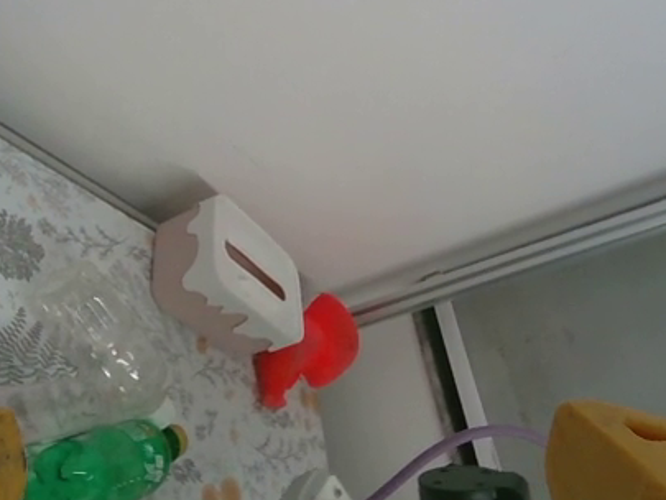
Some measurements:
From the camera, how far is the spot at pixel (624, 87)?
Maybe 29.6 inches.
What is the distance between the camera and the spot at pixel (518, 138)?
It's about 31.5 inches away.
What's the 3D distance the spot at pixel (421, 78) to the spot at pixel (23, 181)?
roughly 15.9 inches
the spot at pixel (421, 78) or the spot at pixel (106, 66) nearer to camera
Looks like the spot at pixel (106, 66).
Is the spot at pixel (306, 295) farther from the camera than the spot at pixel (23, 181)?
yep
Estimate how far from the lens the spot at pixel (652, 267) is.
Depth: 37.8 inches.
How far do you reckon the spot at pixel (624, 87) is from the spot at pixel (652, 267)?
Roughly 12.4 inches in a straight line.
